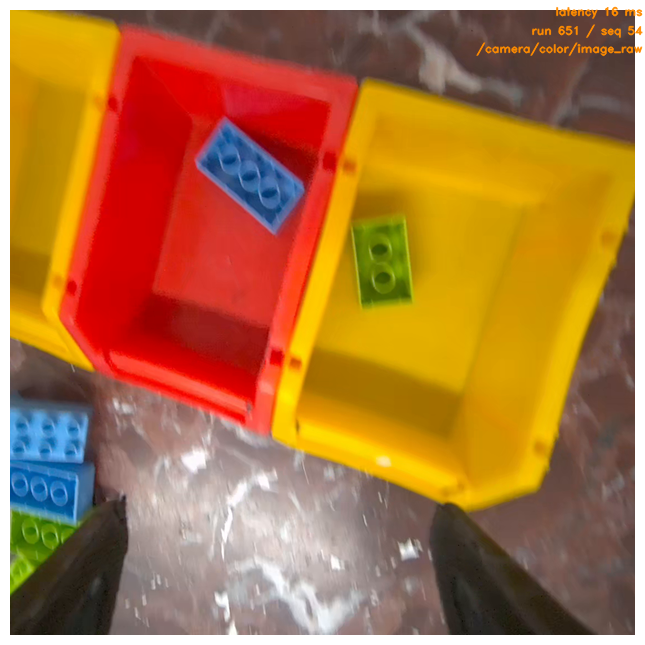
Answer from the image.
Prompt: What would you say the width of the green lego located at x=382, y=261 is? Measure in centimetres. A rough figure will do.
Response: 3 centimetres

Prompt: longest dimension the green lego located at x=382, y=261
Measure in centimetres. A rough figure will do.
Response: 5 centimetres

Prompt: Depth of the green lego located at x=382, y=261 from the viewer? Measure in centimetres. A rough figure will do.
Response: 22 centimetres

